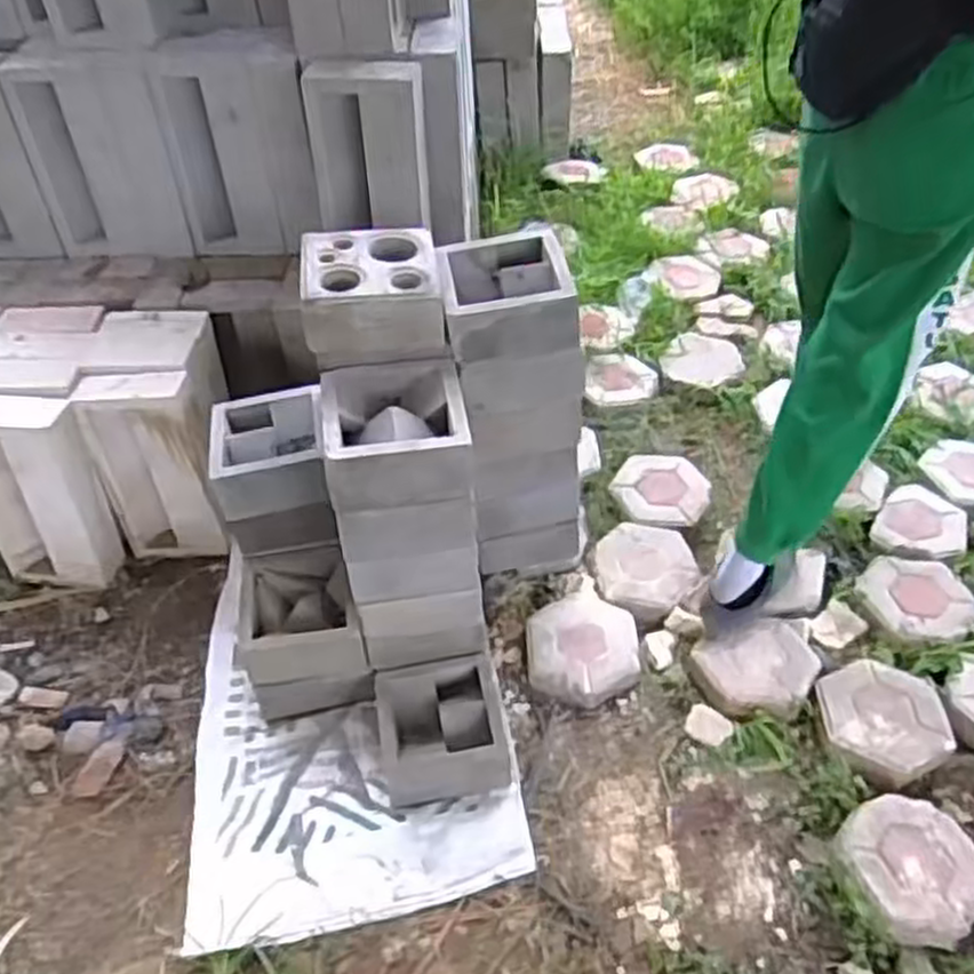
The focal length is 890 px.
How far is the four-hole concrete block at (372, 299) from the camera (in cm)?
136.2
